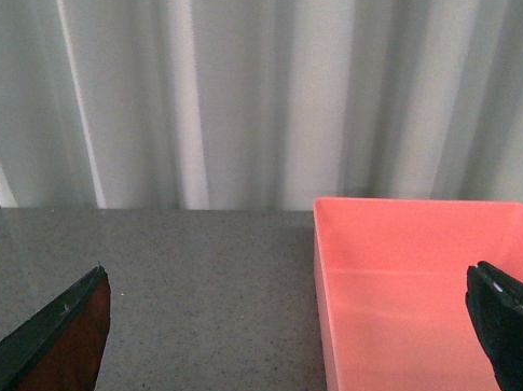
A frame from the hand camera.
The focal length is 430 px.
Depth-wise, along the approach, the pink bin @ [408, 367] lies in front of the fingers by 7.6 inches.
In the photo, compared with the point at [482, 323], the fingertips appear higher.
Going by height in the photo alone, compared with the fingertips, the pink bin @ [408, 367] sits lower.
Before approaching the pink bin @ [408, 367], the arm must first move 6.0 inches to the right and 11.8 inches down.
